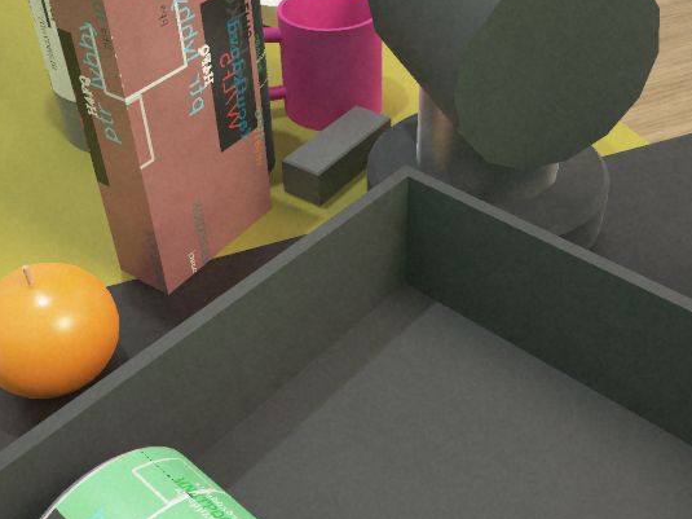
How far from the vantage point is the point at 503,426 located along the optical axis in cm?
36.3

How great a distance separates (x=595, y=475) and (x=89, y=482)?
0.207 metres

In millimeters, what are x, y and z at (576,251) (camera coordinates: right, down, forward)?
(100, -3, 342)

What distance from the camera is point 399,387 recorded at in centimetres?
38.1

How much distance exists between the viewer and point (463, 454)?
352 mm

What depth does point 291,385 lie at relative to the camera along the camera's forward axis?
38.4cm

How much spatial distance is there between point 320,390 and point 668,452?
6.25 inches

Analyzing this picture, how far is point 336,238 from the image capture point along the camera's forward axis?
1.190 ft

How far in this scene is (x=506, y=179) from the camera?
0.423 m

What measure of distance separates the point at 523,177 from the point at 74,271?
23.4 cm

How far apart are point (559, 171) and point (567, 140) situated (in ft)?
0.210

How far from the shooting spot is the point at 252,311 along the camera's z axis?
0.337m

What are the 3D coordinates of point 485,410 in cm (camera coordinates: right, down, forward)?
(6.5, 7.0, 37.0)

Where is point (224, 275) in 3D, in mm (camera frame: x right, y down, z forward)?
(-68, 8, 448)

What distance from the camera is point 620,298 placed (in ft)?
1.101

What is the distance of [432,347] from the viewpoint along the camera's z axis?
0.399 meters
